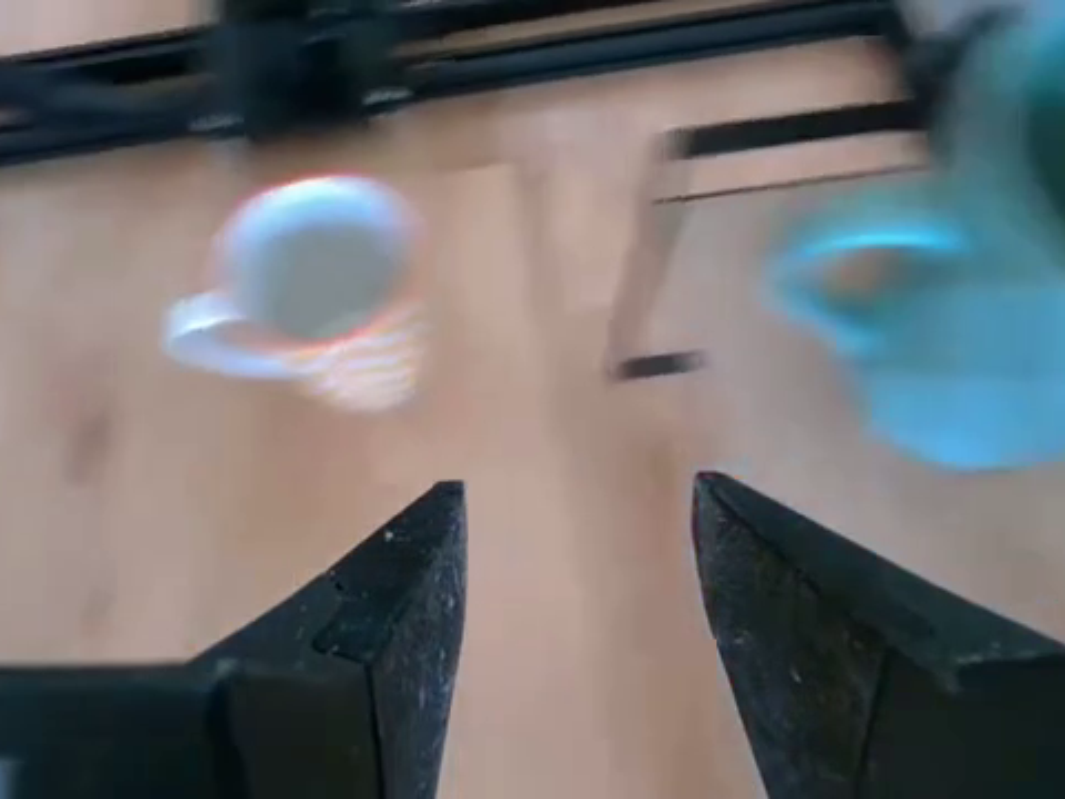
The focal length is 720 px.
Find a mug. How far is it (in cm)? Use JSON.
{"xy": [305, 318], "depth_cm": 30.4}
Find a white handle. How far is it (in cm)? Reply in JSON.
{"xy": [200, 318], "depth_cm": 30.4}
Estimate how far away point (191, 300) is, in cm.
30.8
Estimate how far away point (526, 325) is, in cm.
39.6
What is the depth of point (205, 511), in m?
0.37
